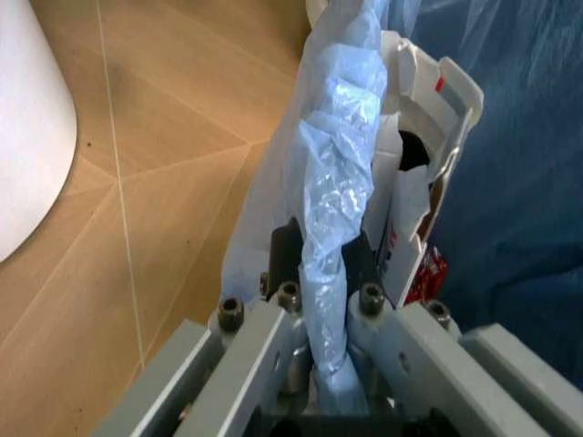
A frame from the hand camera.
- Could you check if pixel (252, 108) is closer to the camera than 20 cm? (Y/N)
- N
- What is the distance between pixel (70, 273) and pixel (257, 71), measured point to point?
- 38.6 cm
- What depth does the camera see pixel (203, 280) at?
- 40.5 cm
- Work out whether pixel (45, 417) or pixel (81, 135) is the more distant one.
- pixel (81, 135)
